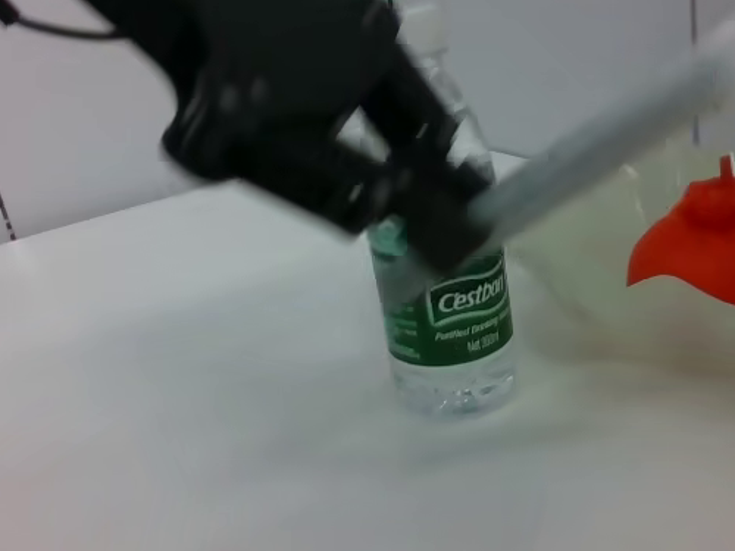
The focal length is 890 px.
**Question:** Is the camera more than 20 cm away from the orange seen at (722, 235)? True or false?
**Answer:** True.

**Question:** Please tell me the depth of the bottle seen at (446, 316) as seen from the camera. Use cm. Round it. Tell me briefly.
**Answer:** 38 cm from the camera.

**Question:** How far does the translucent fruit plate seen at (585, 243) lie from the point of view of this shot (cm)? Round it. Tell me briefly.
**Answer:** It's about 52 cm away.

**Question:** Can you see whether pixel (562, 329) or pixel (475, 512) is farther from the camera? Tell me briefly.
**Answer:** Pixel (562, 329) is farther.

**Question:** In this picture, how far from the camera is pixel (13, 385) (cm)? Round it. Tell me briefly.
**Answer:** Somewhere near 53 cm.

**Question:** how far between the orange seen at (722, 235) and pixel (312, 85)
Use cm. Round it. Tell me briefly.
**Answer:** Straight line: 24 cm.

